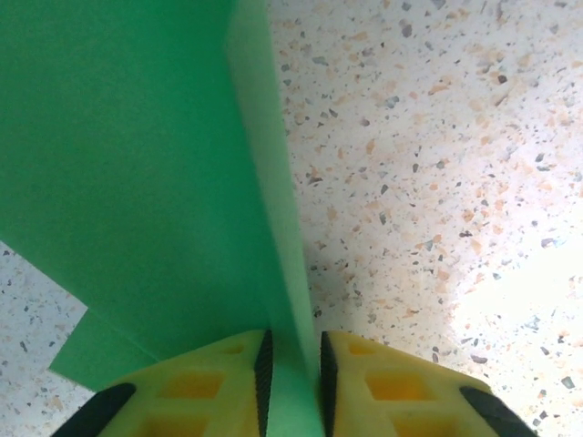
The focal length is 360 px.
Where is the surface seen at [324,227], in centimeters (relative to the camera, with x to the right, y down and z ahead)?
(1.0, 0.3, 10.3)

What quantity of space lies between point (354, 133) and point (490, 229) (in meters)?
0.04

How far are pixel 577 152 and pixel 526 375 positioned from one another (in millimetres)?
61

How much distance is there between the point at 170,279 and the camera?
0.10m

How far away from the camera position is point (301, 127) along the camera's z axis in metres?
0.10

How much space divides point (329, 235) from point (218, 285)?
35 mm

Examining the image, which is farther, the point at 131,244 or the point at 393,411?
the point at 131,244

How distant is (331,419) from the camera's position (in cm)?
7.1

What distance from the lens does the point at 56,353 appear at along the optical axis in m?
0.13

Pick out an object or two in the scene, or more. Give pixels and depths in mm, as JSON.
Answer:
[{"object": "paper", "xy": [137, 164], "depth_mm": 95}]

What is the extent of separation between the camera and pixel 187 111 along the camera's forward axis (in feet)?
0.30

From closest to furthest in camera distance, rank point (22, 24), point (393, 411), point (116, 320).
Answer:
1. point (393, 411)
2. point (22, 24)
3. point (116, 320)

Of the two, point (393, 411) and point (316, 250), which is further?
point (316, 250)

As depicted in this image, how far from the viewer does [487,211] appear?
0.09 m

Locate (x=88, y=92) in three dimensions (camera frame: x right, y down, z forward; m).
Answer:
(-0.052, -0.032, 0.090)

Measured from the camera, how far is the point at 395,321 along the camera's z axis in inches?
4.04

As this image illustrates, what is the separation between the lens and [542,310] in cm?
9.4

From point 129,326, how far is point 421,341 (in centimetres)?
9.0
